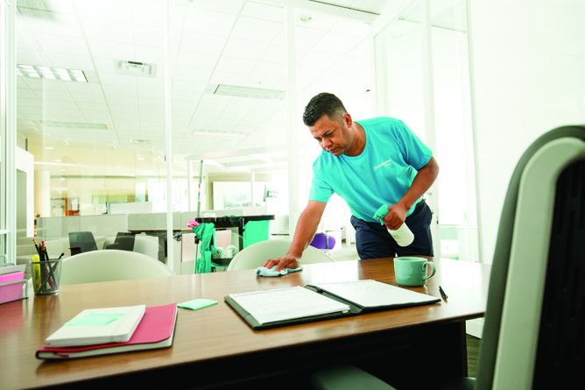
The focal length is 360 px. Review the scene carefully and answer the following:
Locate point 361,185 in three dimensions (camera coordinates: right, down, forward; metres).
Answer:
(0.36, -0.05, 1.85)

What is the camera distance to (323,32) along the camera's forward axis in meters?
4.20

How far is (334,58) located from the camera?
15.7 ft

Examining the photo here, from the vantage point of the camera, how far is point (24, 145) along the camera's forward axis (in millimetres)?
3453

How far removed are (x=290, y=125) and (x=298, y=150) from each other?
0.28 m

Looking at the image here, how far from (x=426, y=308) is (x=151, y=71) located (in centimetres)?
509

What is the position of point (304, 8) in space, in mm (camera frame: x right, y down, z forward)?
(127, -2007, 3830)

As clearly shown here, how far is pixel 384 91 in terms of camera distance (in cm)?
411

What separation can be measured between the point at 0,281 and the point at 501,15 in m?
3.26

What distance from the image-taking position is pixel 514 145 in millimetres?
2535

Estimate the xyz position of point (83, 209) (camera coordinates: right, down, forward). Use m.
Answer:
(-2.63, 0.18, 4.48)

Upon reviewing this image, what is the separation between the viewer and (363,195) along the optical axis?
1867mm

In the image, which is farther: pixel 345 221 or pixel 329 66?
pixel 345 221

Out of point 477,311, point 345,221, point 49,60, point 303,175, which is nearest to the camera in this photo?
point 477,311

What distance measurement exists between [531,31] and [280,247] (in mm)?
2217

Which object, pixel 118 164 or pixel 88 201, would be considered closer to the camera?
pixel 88 201

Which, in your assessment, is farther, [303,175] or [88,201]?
[303,175]

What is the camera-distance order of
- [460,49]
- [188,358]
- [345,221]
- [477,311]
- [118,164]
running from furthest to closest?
[345,221], [118,164], [460,49], [477,311], [188,358]

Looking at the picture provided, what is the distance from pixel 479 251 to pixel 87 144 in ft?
17.3

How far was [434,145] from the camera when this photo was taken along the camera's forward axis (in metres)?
3.16

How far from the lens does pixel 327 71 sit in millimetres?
5141

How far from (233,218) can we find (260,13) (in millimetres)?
2258

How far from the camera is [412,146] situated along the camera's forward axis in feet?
6.16
